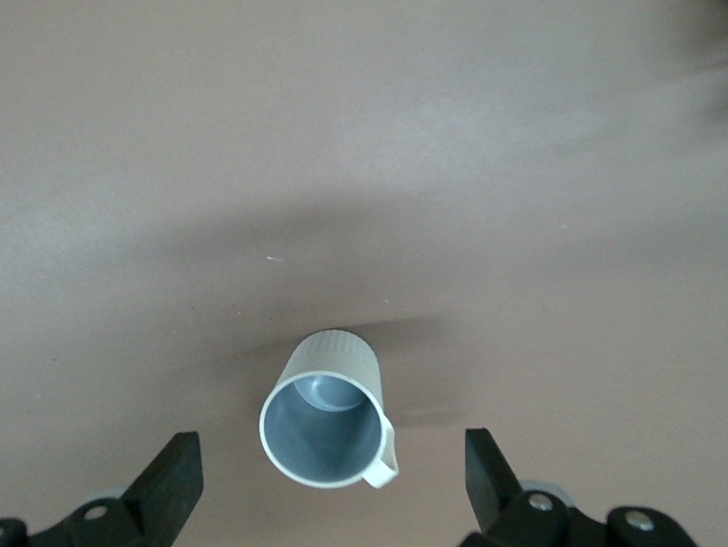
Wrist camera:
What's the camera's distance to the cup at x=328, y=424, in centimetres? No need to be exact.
Depth: 37 centimetres.
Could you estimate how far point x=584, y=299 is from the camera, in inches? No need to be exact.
The depth is 14 inches.
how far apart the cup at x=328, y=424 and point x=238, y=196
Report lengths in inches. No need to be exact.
Roughly 8 inches in a straight line.
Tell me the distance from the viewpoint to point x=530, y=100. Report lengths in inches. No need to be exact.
I'd say 13 inches.
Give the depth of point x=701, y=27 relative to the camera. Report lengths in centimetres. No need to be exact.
32 centimetres from the camera.
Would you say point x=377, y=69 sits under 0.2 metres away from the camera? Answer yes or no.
No.
